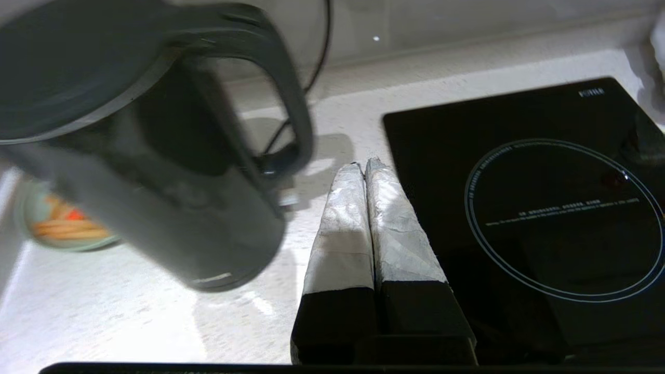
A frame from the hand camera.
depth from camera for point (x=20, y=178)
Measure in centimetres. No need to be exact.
42 cm
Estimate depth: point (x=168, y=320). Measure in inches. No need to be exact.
13 in
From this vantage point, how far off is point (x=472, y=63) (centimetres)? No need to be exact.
47 cm
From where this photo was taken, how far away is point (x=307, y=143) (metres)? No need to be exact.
0.27 m
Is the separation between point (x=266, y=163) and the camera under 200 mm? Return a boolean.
false
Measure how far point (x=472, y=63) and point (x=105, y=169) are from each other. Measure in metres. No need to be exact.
0.46 m
